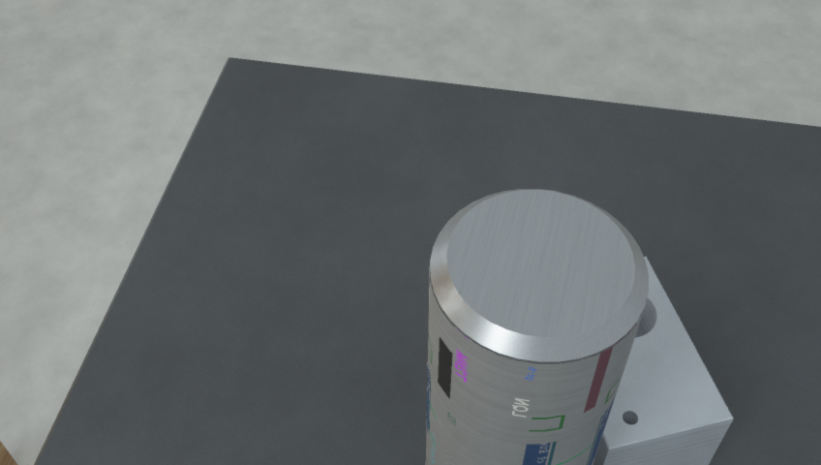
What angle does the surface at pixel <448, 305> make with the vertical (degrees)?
44°
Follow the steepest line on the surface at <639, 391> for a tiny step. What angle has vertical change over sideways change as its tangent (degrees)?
0°
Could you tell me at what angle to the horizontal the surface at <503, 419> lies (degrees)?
90°
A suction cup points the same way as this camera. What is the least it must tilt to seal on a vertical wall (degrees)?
50°
